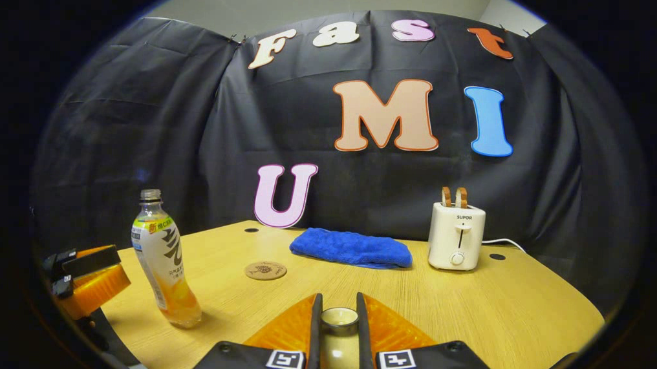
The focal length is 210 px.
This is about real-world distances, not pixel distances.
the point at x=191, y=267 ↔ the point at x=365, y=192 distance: 67.9 cm.
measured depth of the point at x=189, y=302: 19.3 cm.
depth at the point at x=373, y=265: 47.9 cm.
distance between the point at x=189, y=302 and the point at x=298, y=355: 24.4 cm.
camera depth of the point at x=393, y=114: 72.8 cm.
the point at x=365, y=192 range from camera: 81.6 cm.
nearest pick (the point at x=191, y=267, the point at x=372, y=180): The point at x=191, y=267.
